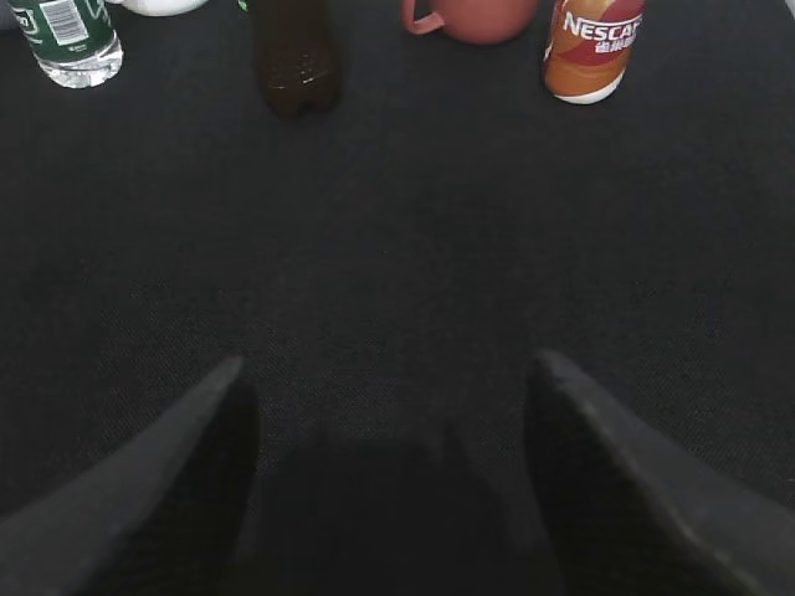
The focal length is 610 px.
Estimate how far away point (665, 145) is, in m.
0.37
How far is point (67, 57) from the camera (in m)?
0.40
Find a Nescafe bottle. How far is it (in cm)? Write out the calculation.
Position in the image: (595, 51)
Opposite edges: (548, 40), (629, 56)
Apparent size = sqrt((629 - 548)**2 + (56 - 40)**2) = 83 px
Actual size ~ 5.1 cm
Depth = focal length * actual size / apparent size = 610 * 5.1 / 83 = 37.5 cm
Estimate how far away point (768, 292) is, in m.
0.31
